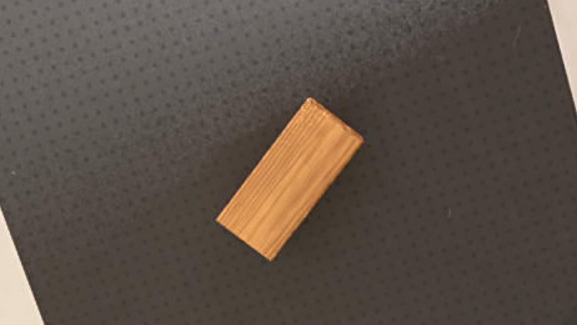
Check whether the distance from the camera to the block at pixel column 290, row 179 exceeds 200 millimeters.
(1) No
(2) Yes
2
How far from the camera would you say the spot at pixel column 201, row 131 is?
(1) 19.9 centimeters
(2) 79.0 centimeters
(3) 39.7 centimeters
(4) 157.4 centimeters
3
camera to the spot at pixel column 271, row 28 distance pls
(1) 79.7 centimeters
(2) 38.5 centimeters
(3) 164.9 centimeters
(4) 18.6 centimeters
2
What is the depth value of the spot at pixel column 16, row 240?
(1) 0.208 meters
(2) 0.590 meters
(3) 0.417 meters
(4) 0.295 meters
3
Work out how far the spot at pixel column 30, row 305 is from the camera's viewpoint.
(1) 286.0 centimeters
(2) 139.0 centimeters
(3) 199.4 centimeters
2
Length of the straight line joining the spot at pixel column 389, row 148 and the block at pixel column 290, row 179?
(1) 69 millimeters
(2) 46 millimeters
1
